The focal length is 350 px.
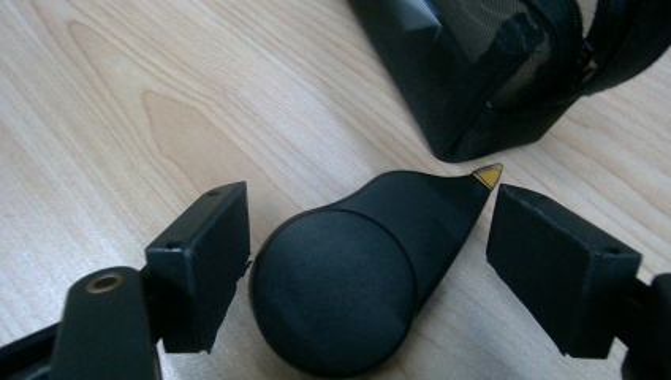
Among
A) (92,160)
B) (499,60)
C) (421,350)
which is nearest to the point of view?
(499,60)

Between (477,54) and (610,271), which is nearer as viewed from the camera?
(610,271)

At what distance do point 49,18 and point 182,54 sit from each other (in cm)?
6.7

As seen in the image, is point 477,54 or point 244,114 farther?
point 244,114

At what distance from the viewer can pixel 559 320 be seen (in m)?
0.070

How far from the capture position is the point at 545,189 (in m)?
0.138

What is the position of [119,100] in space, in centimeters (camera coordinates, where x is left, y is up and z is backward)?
(9.0, 3.7, -14.2)

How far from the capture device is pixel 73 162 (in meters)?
0.128

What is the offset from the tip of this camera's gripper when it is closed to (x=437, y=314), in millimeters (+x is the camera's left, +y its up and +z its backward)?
(-25, -35, -2)

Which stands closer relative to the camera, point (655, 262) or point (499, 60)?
point (499, 60)

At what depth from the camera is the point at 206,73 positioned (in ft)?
0.500

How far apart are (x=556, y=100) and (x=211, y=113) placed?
0.123 m

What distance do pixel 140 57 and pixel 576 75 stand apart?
0.166m

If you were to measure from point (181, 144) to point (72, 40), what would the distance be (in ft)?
0.260

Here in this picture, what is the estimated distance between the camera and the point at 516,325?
11.4 centimetres

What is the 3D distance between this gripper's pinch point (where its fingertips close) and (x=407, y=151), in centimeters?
4.3

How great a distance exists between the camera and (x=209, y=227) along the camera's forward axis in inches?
2.82

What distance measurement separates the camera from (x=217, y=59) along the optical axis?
0.157m

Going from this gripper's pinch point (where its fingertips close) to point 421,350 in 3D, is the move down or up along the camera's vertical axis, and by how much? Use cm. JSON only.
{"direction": "down", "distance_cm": 4.5}

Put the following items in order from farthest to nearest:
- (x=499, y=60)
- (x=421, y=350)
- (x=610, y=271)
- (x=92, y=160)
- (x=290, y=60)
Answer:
(x=290, y=60)
(x=92, y=160)
(x=421, y=350)
(x=499, y=60)
(x=610, y=271)

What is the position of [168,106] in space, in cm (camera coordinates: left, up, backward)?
(6.9, 3.4, -14.3)

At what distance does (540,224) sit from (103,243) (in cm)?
13.1

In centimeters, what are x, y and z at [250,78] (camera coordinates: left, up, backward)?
(3.8, 5.0, -15.3)

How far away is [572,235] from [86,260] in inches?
5.43

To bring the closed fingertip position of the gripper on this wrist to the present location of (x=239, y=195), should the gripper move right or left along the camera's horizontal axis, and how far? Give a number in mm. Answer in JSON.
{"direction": "left", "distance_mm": 33}

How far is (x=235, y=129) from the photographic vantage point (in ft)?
0.462

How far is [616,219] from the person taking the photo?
13.5 centimetres
